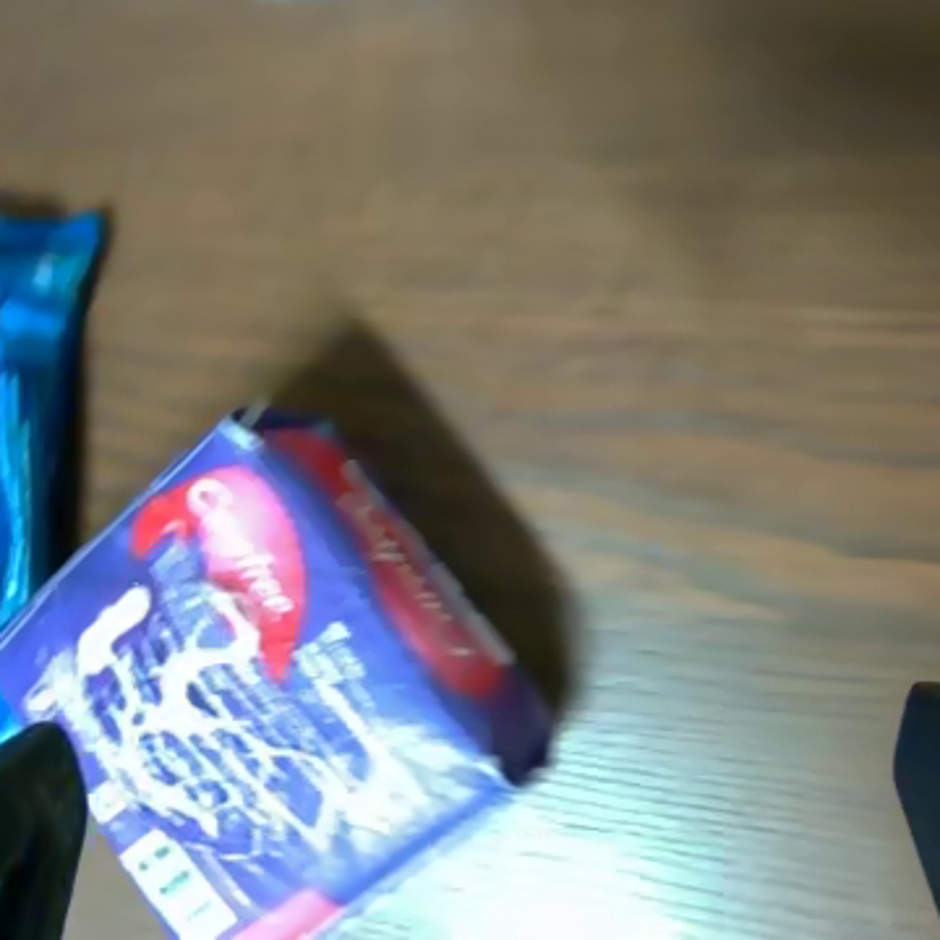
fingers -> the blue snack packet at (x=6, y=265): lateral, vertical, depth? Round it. Move the gripper 15 centimeters to the left, 2 centimeters up and 20 centimeters forward.
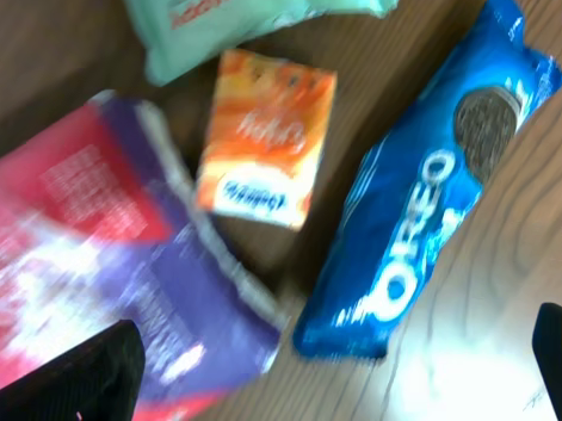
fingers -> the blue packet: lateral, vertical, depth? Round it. Move the gripper 4 centimeters to the right, 0 centimeters up and 9 centimeters forward.
